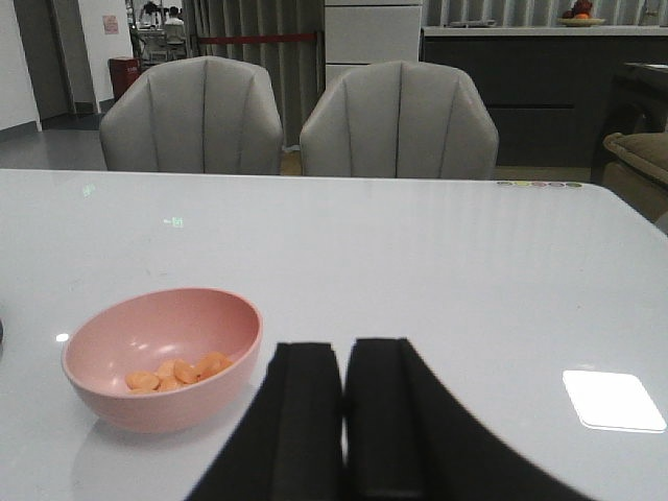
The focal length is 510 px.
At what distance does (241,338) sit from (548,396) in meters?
0.238

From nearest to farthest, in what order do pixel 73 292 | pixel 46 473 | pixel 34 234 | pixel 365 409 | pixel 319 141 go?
pixel 365 409 < pixel 46 473 < pixel 73 292 < pixel 34 234 < pixel 319 141

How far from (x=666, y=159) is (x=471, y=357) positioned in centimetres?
119.8

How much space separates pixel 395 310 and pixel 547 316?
0.145 m

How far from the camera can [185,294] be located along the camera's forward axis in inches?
16.61

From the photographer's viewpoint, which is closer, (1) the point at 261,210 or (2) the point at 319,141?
(1) the point at 261,210

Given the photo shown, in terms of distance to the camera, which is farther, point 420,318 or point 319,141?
point 319,141

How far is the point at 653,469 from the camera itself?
1.074 feet

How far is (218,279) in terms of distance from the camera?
568 millimetres

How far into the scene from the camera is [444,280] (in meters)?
0.568

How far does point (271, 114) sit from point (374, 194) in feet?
1.870

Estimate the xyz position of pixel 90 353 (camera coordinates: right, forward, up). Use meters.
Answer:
(-0.168, 0.362, -0.080)

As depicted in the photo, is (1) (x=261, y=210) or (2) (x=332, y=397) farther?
(1) (x=261, y=210)

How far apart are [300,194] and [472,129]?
562 mm

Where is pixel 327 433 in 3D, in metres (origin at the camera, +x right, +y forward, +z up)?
(-0.001, 0.084, -0.032)

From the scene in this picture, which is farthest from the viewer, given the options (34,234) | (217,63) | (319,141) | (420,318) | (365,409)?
(217,63)

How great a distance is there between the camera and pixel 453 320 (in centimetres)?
49.1

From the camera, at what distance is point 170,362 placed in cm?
40.0

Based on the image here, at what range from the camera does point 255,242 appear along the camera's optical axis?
662 mm

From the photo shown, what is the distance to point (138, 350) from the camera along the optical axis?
1.301ft

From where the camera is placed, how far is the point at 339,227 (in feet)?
2.336

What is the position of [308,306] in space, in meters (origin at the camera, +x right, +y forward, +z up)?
(-0.023, 0.515, -0.068)

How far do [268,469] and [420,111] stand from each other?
4.241 ft
